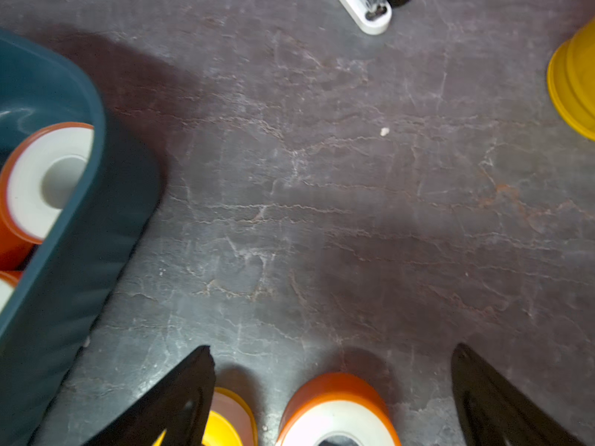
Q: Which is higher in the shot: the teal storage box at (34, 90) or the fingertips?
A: The teal storage box at (34, 90).
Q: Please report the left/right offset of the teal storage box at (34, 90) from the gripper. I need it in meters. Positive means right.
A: -0.200
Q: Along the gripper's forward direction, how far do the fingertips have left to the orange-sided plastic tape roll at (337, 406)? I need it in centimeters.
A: 1.6
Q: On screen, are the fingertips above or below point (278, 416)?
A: Above.
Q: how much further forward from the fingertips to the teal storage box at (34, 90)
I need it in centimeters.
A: 12.2
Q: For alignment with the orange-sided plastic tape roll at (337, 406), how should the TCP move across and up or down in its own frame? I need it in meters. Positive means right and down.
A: [0.004, 0.057]
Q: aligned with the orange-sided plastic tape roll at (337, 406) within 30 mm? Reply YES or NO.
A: NO.
